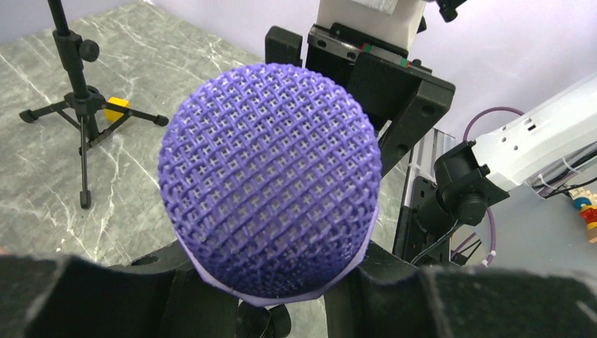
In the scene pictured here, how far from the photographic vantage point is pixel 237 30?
71.0cm

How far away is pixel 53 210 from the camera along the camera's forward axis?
34.7 cm

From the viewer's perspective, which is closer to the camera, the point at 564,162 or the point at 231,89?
the point at 231,89

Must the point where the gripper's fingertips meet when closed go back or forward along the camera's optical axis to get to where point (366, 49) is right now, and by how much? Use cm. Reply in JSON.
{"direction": "forward", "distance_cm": 2.5}

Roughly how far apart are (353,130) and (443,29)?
2.023 ft

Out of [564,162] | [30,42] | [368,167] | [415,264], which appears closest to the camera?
[368,167]

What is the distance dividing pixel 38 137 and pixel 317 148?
1.609 feet

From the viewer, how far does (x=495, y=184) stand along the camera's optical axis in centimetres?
36.8

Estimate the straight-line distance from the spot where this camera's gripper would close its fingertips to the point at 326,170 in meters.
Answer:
0.092

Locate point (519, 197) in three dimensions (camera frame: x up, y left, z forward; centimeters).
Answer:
(-5.5, -45.6, 61.9)

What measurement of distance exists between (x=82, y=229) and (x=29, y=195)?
0.258 feet

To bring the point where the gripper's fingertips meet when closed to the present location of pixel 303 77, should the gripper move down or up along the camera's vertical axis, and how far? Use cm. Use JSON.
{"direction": "up", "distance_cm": 3.8}

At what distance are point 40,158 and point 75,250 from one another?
0.480 feet

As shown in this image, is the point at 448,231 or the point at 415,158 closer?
the point at 448,231

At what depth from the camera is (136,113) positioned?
0.424 metres

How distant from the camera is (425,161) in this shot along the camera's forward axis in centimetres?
60.6

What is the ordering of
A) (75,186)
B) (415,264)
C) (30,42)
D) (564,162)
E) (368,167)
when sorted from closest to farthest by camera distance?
(368,167), (75,186), (415,264), (30,42), (564,162)

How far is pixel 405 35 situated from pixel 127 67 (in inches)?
21.09

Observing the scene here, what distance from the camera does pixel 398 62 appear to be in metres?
0.173

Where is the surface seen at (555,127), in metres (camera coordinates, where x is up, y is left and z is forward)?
(0.047, -0.275, 0.320)

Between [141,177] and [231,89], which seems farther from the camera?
[141,177]

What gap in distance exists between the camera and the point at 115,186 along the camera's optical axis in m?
0.388

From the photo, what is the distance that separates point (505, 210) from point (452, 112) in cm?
22.8

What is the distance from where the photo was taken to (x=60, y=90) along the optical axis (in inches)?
18.25

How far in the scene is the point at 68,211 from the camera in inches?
13.81

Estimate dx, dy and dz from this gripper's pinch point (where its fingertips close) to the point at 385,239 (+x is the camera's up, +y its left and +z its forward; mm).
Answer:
(-85, -138, 307)

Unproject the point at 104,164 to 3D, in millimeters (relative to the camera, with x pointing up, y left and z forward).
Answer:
(9, 259, 404)
